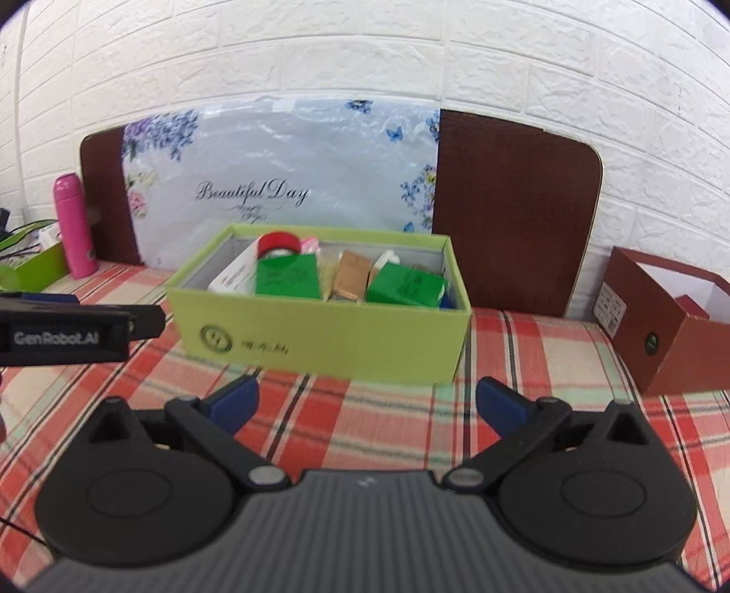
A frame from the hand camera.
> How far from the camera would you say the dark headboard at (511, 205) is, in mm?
Roughly 371 mm from the viewpoint.
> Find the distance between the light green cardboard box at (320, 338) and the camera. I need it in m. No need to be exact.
It's roughly 0.29 m from the lens.
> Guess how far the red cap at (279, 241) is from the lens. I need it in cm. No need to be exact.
Maybe 35 cm.
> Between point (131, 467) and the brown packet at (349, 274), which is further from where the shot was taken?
Probably the brown packet at (349, 274).
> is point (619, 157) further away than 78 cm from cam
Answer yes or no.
No.
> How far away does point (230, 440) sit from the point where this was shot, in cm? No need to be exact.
Depth: 7 cm.
